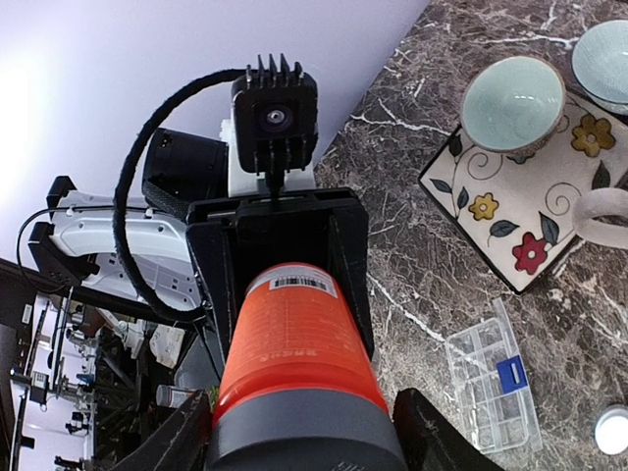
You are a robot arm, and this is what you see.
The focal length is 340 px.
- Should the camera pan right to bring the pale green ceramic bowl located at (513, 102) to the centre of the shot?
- yes
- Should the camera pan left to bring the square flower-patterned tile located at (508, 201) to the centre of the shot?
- no
